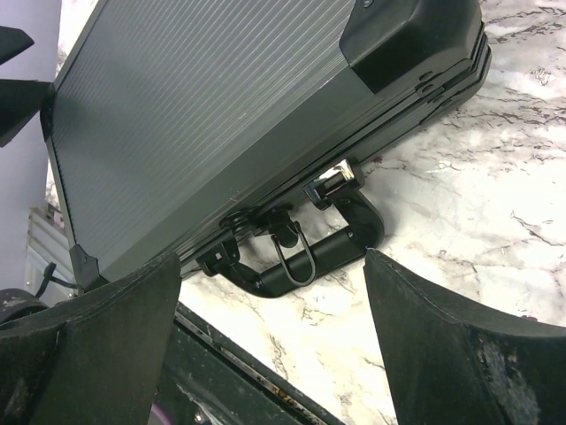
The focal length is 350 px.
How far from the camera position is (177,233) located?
0.230m

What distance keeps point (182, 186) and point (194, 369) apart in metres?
0.253

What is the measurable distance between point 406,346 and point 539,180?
15.9cm

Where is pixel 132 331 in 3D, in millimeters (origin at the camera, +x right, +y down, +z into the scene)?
(-45, 34, 102)

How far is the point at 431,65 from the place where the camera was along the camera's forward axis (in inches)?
5.37

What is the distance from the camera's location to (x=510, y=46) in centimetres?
20.0

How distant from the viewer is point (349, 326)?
0.884 feet

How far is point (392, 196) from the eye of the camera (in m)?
0.245

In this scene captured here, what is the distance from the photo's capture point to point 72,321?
0.077m

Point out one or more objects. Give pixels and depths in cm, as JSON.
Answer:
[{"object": "handle", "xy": [305, 258], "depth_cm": 26.0}]

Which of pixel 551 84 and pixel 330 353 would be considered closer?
pixel 551 84

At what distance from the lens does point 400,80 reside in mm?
141

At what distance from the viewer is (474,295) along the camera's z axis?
21.9cm

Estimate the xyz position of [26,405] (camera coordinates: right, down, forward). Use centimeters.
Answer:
(-4.8, 3.5, 6.3)

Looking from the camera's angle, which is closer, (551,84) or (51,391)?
(51,391)

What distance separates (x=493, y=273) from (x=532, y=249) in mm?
26

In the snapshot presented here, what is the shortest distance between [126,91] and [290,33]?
143 millimetres

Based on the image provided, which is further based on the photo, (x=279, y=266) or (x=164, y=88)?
(x=279, y=266)
